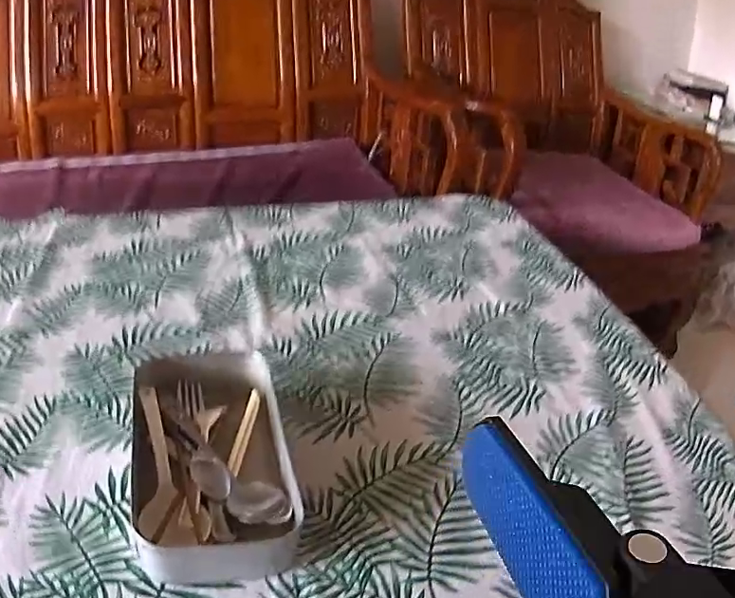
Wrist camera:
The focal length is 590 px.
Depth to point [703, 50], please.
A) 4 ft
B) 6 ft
B
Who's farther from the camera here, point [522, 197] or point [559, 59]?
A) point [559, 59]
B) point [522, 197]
A
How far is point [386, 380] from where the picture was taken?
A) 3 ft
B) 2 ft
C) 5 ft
B
